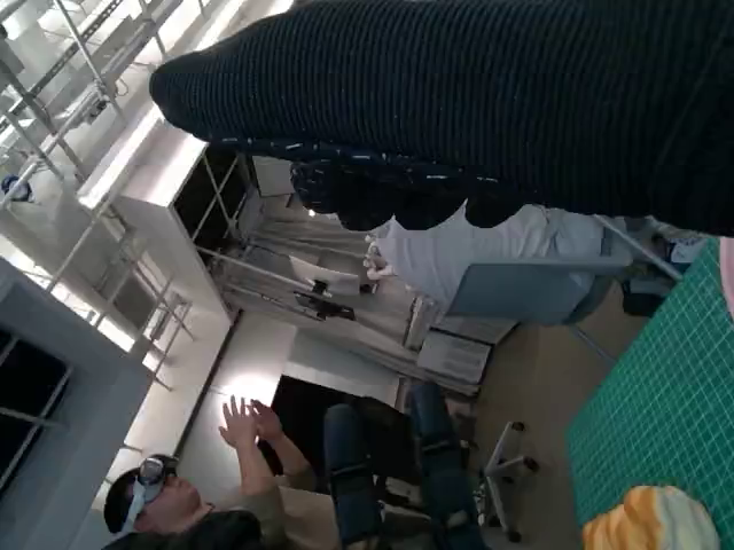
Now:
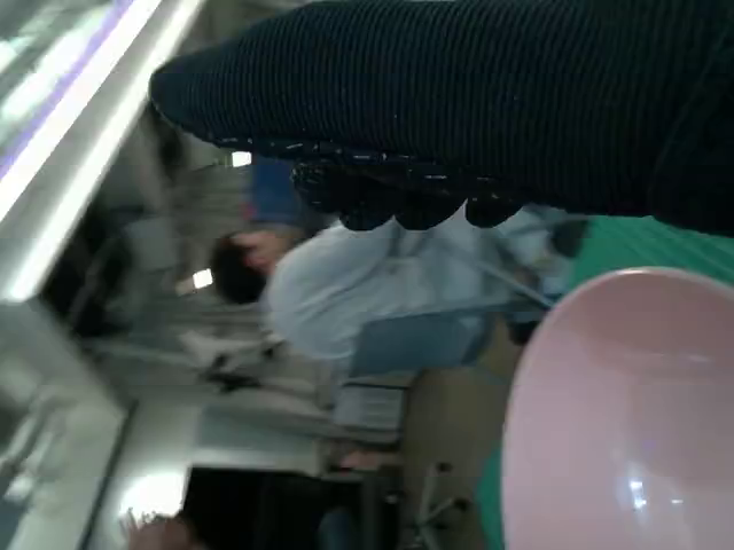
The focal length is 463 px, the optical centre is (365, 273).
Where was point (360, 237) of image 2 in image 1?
hidden
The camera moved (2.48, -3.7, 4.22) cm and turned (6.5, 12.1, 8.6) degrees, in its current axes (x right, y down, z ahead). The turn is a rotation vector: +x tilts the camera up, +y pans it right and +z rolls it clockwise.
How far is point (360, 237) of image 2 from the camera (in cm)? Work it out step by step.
Match in image 1: hidden, so can't triangulate
Depth by eye ~ 124.2 cm
